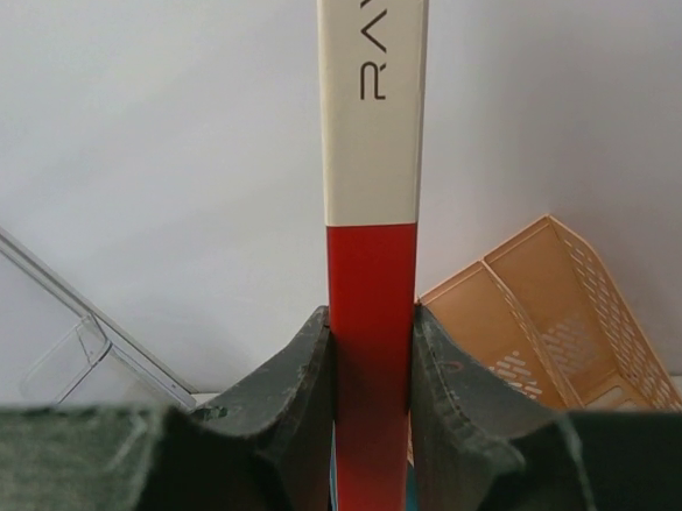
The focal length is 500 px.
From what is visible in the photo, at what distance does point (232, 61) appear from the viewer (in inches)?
20.69

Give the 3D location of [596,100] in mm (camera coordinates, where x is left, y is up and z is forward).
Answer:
(-214, 130, 405)

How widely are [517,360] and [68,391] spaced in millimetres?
616

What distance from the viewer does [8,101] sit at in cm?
72.5

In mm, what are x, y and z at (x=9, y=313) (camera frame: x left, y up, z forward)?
(628, -111, 1002)

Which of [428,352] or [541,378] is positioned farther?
[541,378]

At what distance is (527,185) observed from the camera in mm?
488

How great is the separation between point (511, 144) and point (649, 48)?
13.6cm

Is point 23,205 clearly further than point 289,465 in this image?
Yes

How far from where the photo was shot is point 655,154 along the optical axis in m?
0.414

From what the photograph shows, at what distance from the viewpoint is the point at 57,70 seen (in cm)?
64.1

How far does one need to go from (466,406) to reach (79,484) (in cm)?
5.4

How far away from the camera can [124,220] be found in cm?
81.9

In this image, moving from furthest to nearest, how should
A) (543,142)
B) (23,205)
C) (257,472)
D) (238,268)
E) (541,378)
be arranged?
(23,205) > (238,268) > (541,378) > (543,142) > (257,472)

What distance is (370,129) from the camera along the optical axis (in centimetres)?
10.6

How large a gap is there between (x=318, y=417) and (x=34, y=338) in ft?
3.670

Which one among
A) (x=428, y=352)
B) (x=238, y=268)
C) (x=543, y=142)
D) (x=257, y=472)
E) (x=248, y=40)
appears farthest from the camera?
(x=238, y=268)

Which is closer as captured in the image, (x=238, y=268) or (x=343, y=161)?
(x=343, y=161)

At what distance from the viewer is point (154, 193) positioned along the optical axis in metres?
0.739

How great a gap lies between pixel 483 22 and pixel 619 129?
5.85 inches

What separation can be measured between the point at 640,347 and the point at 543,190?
178 mm

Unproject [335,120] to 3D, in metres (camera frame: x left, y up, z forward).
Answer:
(0.001, 0.028, 0.106)

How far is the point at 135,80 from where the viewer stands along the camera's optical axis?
599 millimetres
